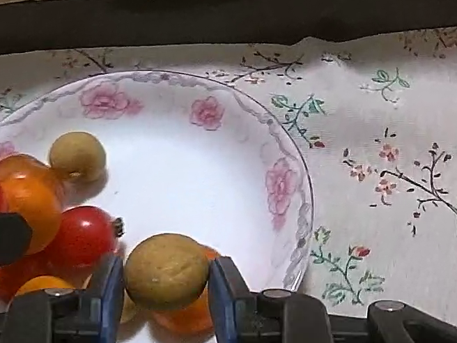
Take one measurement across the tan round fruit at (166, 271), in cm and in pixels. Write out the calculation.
Actual span ≈ 2.1 cm
Edges: (166, 233), (166, 310)
Span in pixels = 310 - 233 = 77 px
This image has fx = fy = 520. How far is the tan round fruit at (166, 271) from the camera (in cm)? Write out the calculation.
Depth = focal length × actual span / span in pixels = 520 × 2.1 / 77 = 14.2 cm
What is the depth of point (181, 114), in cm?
27.0
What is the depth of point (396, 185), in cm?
23.6
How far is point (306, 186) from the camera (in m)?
0.206
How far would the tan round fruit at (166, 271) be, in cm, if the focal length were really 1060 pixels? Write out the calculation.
Depth = focal length × actual span / span in pixels = 1060 × 2.1 / 77 = 28.9 cm
